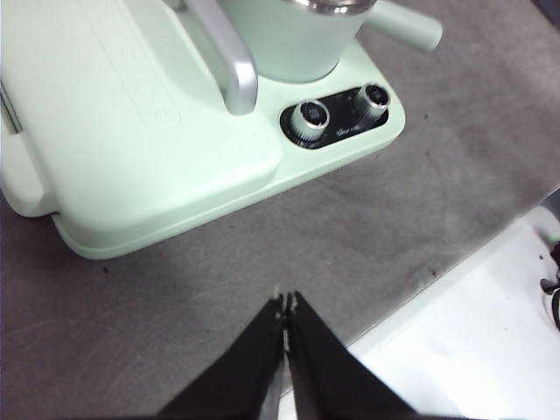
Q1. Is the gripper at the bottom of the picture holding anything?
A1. No, nothing can be seen held in the gripper.

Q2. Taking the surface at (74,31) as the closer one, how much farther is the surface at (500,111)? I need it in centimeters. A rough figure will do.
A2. 31 centimetres

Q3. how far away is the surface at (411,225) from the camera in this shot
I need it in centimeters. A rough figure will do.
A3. 44 centimetres

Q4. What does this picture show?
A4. A pale green countertop appliance with a pot on its right side sits on a dark grey surface, with a black gripper in the foreground.

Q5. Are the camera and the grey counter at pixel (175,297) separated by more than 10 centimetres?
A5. yes

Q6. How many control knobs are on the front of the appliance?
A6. Two knobs

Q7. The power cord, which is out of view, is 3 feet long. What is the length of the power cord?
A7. 3 feet

